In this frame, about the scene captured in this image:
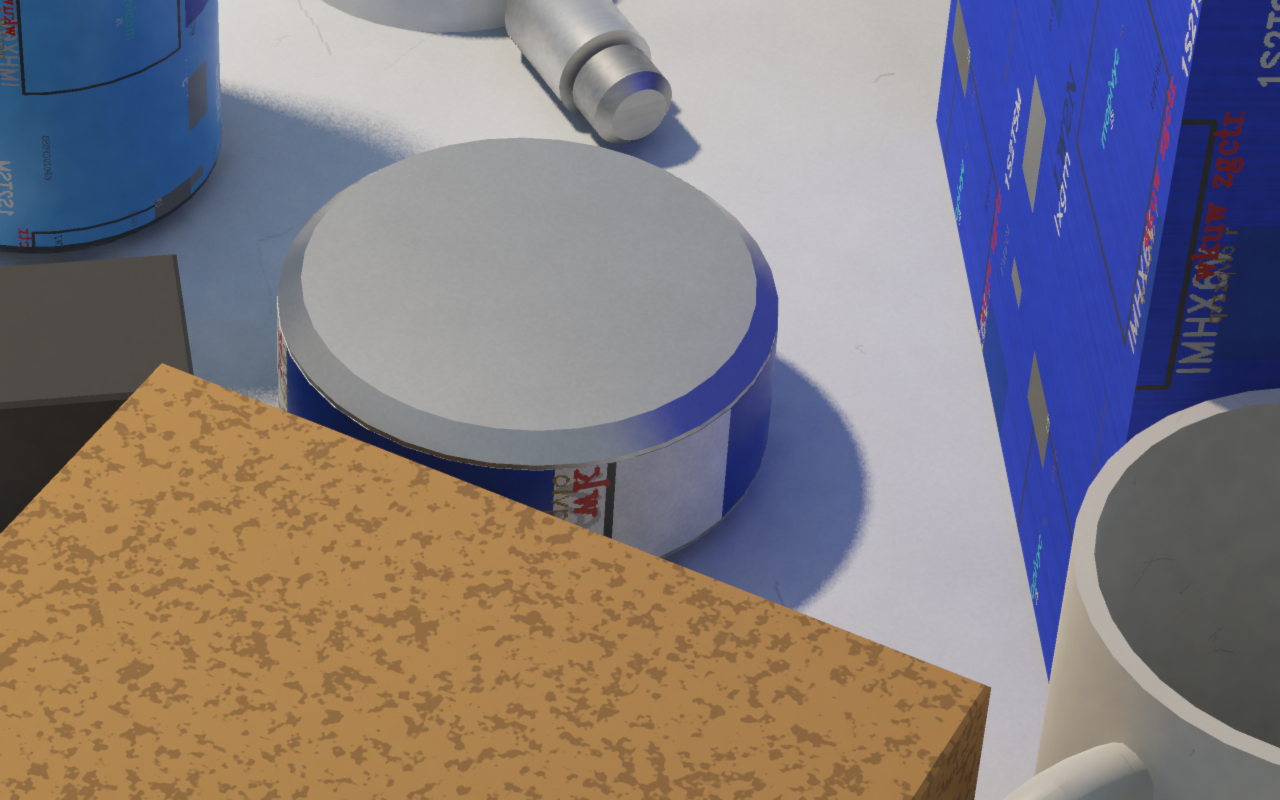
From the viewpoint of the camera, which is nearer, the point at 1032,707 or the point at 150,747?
the point at 150,747

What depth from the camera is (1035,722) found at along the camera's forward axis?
663mm

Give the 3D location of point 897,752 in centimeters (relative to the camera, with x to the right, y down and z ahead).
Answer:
(3.8, 5.2, 60.3)

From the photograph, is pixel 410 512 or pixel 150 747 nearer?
pixel 150 747

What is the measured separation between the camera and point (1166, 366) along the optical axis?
0.595m

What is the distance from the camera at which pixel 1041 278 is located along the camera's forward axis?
672 millimetres

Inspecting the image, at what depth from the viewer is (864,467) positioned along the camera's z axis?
27.86 inches

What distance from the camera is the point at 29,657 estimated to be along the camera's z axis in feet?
1.996

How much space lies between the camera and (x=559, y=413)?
662 millimetres

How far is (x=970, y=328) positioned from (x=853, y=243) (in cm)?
3.1

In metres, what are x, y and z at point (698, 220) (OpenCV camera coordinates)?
(0.010, -0.031, 0.701)

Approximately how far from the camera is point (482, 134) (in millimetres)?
773

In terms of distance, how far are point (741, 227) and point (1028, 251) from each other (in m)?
0.052

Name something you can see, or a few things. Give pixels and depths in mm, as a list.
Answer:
- can (540, 333): 676 mm

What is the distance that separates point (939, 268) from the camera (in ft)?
2.459

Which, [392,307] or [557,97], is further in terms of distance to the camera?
[557,97]

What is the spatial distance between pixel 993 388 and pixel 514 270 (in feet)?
0.300

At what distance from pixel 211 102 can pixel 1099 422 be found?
0.654ft
